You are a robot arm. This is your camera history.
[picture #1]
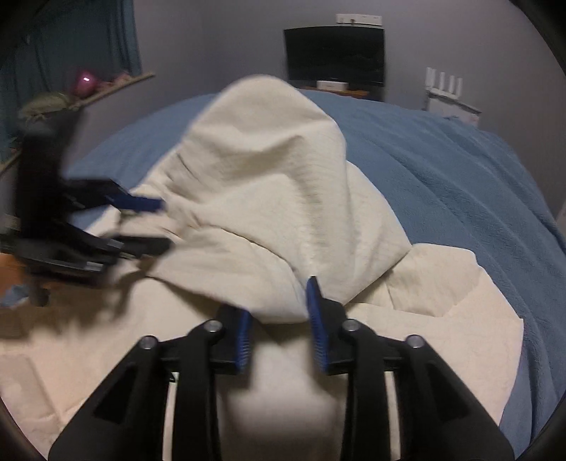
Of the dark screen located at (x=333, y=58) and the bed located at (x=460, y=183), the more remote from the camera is the dark screen.
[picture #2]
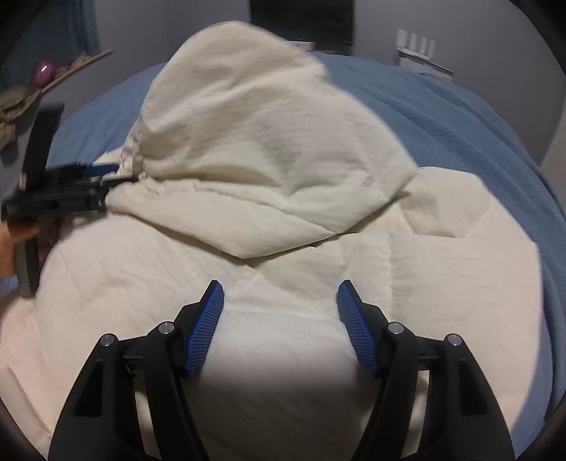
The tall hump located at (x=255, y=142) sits 14.8 centimetres from the camera.
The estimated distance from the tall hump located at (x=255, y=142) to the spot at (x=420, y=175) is 13.5 centimetres.
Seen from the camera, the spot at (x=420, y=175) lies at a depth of 14.9 centimetres.
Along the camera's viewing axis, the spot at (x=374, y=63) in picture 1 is 102.7 centimetres out.
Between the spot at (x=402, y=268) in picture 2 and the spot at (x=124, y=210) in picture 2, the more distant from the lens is the spot at (x=124, y=210) in picture 2.
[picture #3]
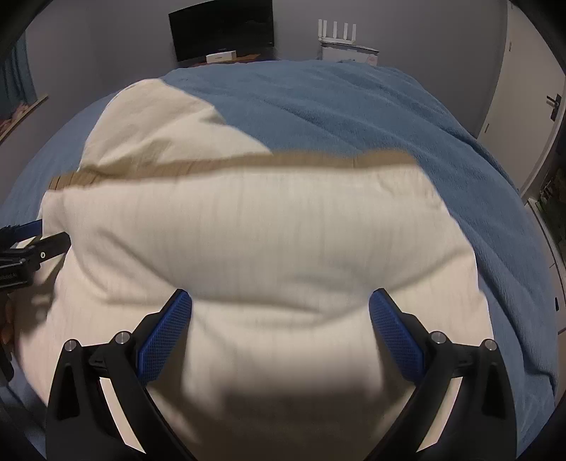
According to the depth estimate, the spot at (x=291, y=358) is 9.3 centimetres from the camera.
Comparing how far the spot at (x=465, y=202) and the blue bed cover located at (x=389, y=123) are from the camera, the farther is the blue bed cover located at (x=389, y=123).
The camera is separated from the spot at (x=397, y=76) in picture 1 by 104.9 centimetres.
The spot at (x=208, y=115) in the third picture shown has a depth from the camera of 20.4 centimetres.
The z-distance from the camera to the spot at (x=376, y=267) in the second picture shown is 12.2 centimetres.
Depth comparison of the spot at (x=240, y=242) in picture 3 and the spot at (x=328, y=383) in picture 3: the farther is the spot at (x=240, y=242) in picture 3.
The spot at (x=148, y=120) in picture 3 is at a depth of 18.9 centimetres.
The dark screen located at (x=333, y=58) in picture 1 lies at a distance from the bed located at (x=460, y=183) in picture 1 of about 141.2 centimetres.
